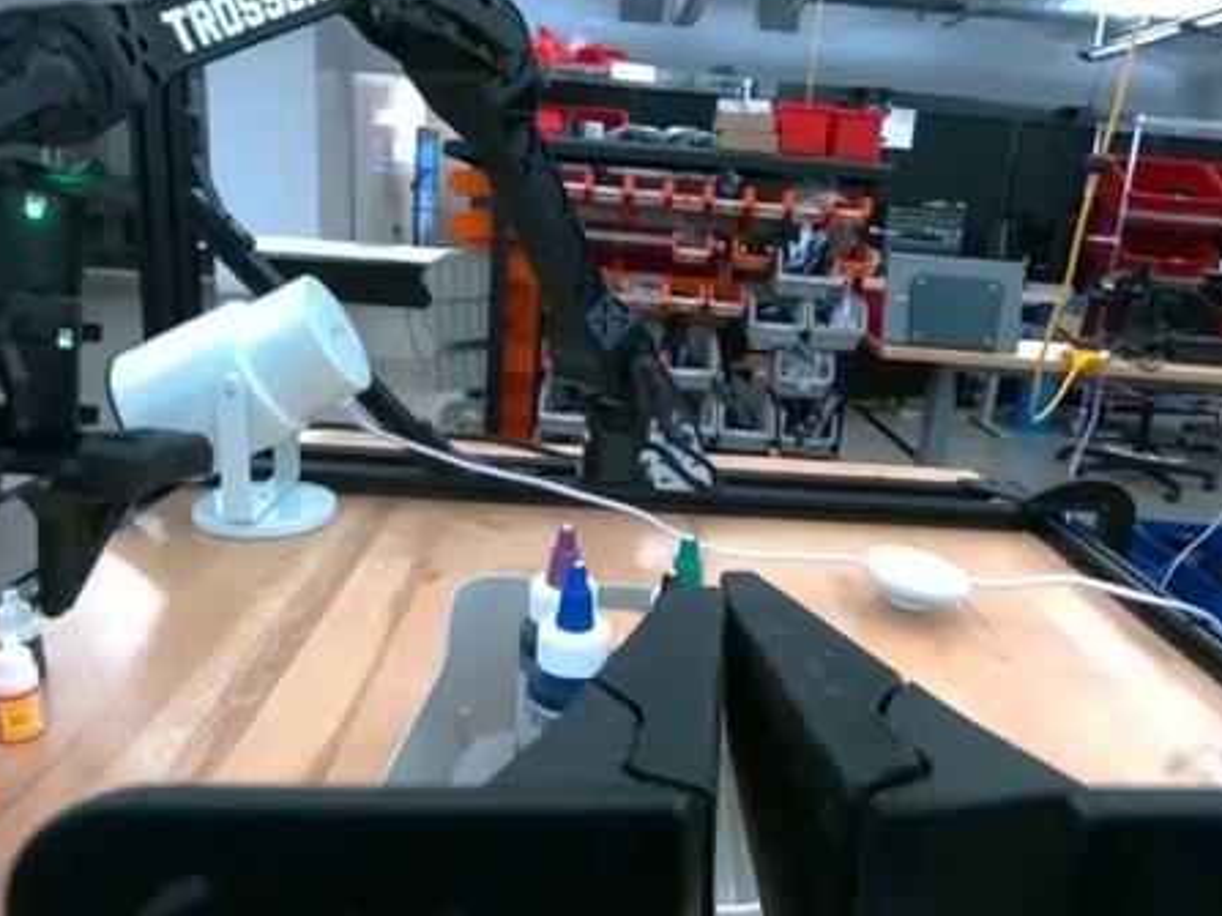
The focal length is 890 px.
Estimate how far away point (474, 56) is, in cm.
53.9
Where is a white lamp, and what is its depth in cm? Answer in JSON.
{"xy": [231, 378], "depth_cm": 60.0}
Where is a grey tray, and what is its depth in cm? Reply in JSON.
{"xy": [455, 747], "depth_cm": 38.6}
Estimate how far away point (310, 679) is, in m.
0.464
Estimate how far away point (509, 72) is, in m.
0.559
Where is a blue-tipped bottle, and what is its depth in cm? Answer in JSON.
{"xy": [578, 630], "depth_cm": 32.3}
